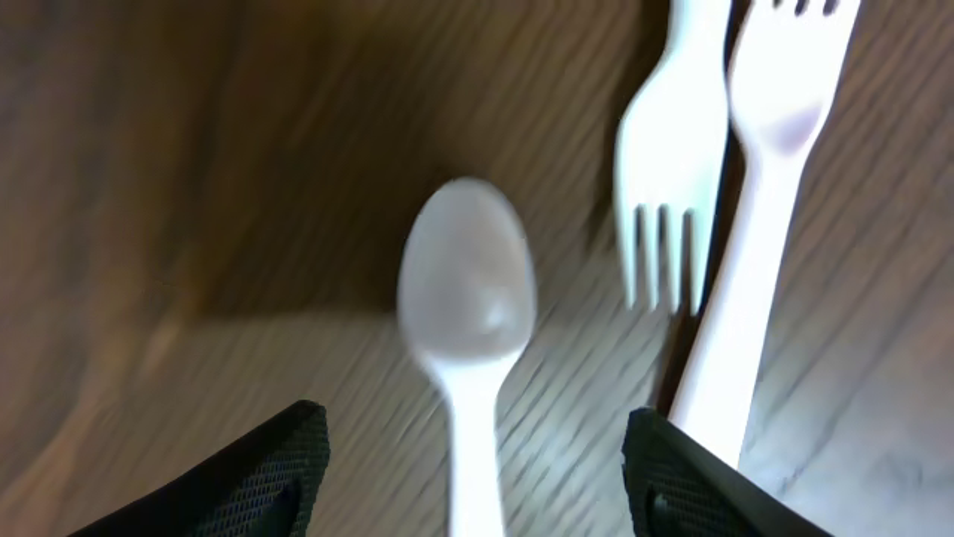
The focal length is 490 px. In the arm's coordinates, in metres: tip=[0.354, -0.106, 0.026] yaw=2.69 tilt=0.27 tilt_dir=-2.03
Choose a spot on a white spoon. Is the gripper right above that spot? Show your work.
White spoon: pixel (467, 291)
Going straight down, the gripper lands at: (472, 377)
Offset right in the picture ~ -0.001 m
Offset up in the picture ~ 0.023 m
Picture right, in the arm's axes = (cos(yaw), sin(yaw)) = (cos(2.69), sin(2.69)) = (-0.900, 0.436)
Picture up, in the arm's axes = (-sin(yaw), cos(yaw)) = (-0.436, -0.900)
Move = offset right * picture right + offset up * picture up = -0.001 * (-0.900, 0.436) + 0.023 * (-0.436, -0.900) = (-0.009, -0.021) m
Target = tip + move = (0.354, -0.106) + (-0.009, -0.021) = (0.345, -0.127) m
Distance to move = sqrt((-0.009)**2 + (-0.021)**2) = 0.023 m
Lined up (within 0.02 m)? 0.023 >= 0.02, so no
